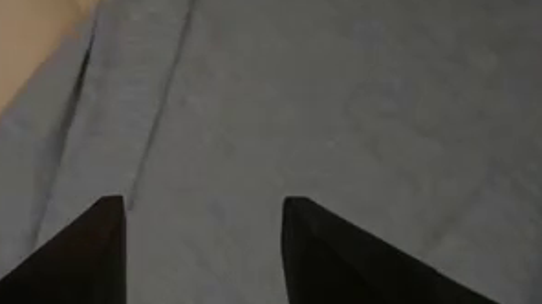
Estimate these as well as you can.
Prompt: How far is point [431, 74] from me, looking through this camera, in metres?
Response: about 0.369 m

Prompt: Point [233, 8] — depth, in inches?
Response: about 14.2 in

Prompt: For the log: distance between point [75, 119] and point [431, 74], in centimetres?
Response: about 21.1 cm

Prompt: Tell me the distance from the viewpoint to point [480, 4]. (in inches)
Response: about 14.8 in

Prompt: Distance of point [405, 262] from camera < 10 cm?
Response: yes

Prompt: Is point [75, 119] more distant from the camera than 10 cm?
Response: yes

